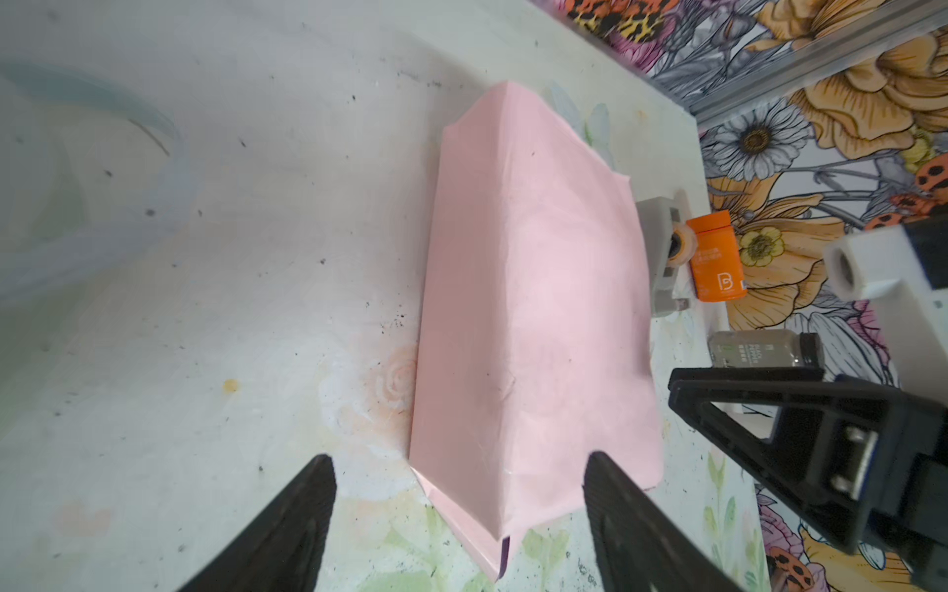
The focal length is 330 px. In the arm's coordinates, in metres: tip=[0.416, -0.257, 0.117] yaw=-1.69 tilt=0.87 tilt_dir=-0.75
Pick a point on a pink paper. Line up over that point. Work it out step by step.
Pink paper: pixel (534, 389)
Going straight down, the gripper lands at: (345, 420)
Gap right in the image ~ 0.061 m
Gap up in the image ~ 0.017 m
Image right, in the arm's axes = (cos(yaw), sin(yaw)) = (cos(-1.69), sin(-1.69)) = (-0.119, -0.993)
Image up, in the arm's axes = (-sin(yaw), cos(yaw)) = (0.993, -0.119)
Move = gap right * image right + gap up * image up = 0.061 * (-0.119, -0.993) + 0.017 * (0.993, -0.119) = (0.010, -0.063) m
New position = tip + move = (0.416, -0.257) + (0.010, -0.063) = (0.426, -0.320) m
Distance to move = sqrt(0.010**2 + (-0.063)**2) = 0.064 m
Lined up to begin with (within 0.02 m)? 0.064 >= 0.02, so no
